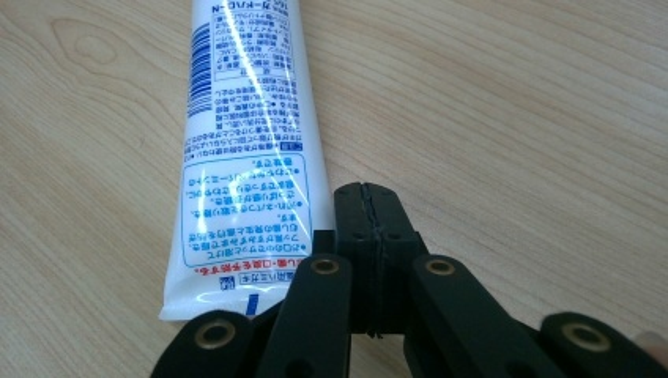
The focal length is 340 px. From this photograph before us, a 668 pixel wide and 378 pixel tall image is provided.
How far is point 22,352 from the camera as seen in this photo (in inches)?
4.52

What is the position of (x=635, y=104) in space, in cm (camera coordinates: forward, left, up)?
(12.8, -11.4, 3.2)

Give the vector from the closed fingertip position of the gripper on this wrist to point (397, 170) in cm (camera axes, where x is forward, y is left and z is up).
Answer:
(1.4, -1.5, 1.3)

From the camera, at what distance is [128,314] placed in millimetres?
116

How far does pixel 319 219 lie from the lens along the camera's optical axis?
0.296 ft

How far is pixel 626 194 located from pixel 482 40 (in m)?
0.08

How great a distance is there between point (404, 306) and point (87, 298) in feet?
0.36

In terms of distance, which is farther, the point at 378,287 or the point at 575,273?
the point at 575,273

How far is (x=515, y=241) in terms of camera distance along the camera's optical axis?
114 mm

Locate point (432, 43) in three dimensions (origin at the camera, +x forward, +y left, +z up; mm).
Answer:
(145, -42, 62)

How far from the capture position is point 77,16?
167mm

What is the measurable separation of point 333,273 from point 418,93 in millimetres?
94

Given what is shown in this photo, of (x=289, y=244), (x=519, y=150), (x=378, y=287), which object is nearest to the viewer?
(x=378, y=287)

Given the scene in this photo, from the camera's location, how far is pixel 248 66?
111 mm

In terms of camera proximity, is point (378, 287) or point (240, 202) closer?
point (378, 287)

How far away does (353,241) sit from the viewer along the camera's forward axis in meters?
0.07

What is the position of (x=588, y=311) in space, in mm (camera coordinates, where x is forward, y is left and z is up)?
(105, -79, -38)

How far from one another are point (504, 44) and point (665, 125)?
2.54 inches

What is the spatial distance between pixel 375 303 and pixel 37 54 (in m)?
0.19

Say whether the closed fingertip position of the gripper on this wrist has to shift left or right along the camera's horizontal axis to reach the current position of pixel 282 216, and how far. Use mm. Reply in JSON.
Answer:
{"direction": "left", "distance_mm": 24}

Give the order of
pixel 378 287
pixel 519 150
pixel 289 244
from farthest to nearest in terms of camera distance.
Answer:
pixel 519 150 → pixel 289 244 → pixel 378 287

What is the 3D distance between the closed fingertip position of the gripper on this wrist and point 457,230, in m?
0.04

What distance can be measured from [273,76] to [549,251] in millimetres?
107

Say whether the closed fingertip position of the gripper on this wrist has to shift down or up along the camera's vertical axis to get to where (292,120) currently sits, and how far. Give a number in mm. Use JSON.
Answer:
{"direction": "up", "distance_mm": 29}

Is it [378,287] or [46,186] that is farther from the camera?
[46,186]

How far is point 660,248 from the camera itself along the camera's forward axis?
110 millimetres

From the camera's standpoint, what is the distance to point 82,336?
4.52 inches
